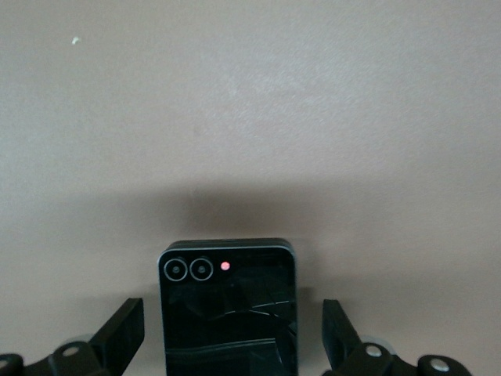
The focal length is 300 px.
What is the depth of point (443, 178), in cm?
16.2
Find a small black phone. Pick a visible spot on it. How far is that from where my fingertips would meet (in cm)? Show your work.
Where the fingertips would meet: at (233, 306), depth ≈ 16.4 cm
Small black phone: at (228, 290), depth ≈ 15.5 cm
Forward = object depth - fingertip depth = 15.5 - 16.4 = -0.9 cm
Right of the fingertips ≈ -0.2 cm
Down from the fingertips ≈ -1.2 cm
Straight-line distance = sqrt(forward^2 + right^2 + down^2) = sqrt((-0.9)^2 + (-0.2)^2 + (-1.2)^2) = 1.5 cm
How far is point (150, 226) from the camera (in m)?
0.17
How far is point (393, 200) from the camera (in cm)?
16.4
